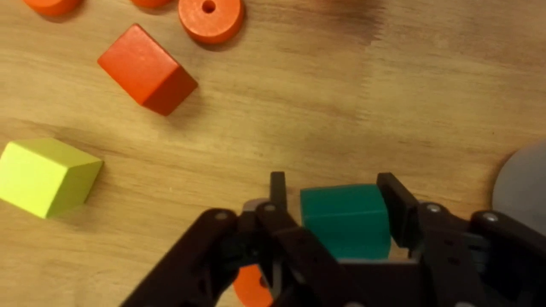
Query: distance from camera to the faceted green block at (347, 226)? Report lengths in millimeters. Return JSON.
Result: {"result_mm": 141}
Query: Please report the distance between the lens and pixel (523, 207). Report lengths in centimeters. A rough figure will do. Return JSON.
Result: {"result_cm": 15}
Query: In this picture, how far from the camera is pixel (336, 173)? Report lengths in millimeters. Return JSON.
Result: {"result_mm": 179}
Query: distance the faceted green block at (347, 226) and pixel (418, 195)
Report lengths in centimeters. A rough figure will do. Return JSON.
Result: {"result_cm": 6}
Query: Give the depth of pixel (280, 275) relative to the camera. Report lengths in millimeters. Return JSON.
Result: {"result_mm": 103}
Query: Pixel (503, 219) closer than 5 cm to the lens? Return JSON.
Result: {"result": false}
